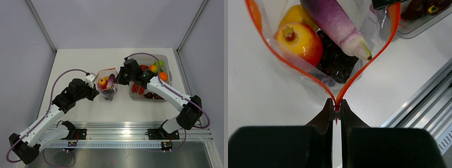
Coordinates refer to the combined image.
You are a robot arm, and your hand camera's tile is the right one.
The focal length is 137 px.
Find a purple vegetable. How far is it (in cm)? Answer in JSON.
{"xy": [336, 24], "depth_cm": 17.0}
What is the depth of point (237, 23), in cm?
32.0
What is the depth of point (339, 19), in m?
0.17
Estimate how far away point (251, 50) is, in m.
0.32
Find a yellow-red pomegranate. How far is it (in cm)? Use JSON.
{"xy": [298, 40], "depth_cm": 18.0}
